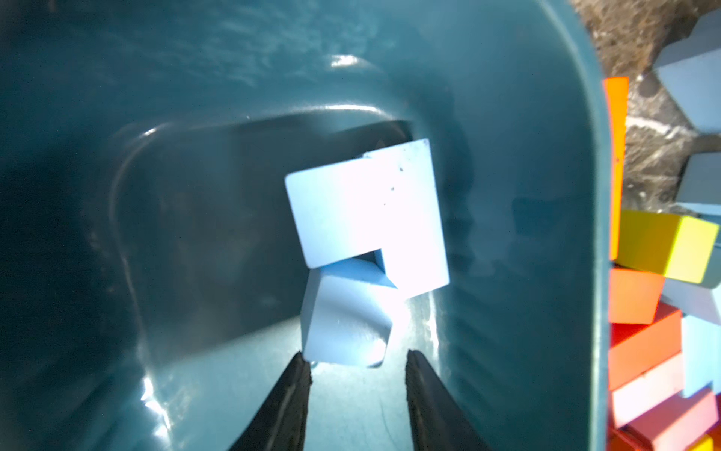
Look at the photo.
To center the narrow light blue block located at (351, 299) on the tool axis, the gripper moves 0 centimeters left and 3 centimeters up.
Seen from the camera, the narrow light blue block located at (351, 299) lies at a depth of 9 centimeters.
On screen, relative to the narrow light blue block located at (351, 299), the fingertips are lower.
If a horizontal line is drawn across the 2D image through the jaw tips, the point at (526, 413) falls below it.
